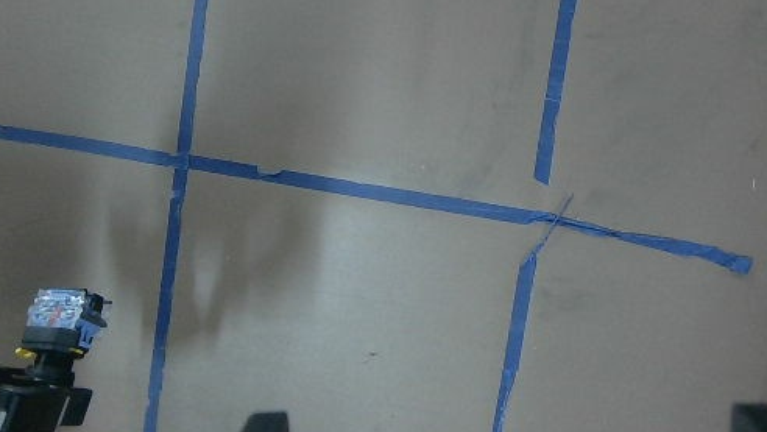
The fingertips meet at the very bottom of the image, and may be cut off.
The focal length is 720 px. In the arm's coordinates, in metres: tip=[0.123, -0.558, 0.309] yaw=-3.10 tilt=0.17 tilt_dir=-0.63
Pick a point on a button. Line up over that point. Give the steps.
Button: at (58, 320)
Going straight down, the gripper lands at: (540, 253)
Offset right in the picture ≈ -0.249 m
Offset up in the picture ≈ -0.018 m
Picture right, in the arm's axes = (cos(yaw), sin(yaw)) = (cos(-3.10), sin(-3.10)) = (-0.999, -0.042)
Picture up, in the arm's axes = (-sin(yaw), cos(yaw)) = (0.042, -0.999)
Move = offset right × picture right + offset up × picture up = -0.249 × (-0.999, -0.042) + (-0.018) × (0.042, -0.999) = (0.248, 0.028) m
New position = tip + move = (0.123, -0.558) + (0.248, 0.028) = (0.371, -0.530) m
Distance to move = √(0.248² + 0.028²) = 0.250 m
Already lined up (within 0.02 m)? 0.250 ≥ 0.02, so no
